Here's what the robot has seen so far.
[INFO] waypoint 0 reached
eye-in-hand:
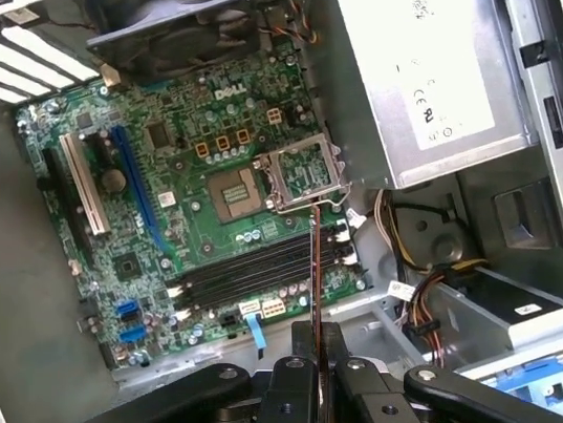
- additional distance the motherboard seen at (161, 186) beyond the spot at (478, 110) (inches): 5.6
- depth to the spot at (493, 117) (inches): 8.6
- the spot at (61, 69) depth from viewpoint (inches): 12.5
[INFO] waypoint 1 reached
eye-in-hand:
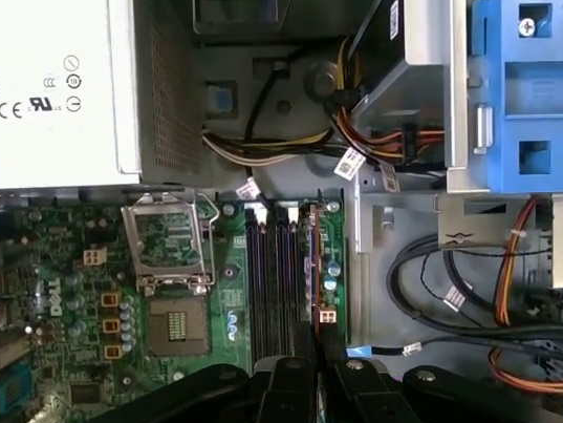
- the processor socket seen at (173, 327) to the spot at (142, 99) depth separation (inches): 5.6
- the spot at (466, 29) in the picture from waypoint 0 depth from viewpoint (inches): 8.5
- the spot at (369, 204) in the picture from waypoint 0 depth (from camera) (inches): 14.7
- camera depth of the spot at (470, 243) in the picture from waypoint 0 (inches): 14.8
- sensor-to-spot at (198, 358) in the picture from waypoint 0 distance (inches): 15.1
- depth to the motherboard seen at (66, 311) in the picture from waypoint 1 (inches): 11.3
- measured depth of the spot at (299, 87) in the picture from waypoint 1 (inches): 11.6
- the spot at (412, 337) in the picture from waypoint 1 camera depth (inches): 12.0
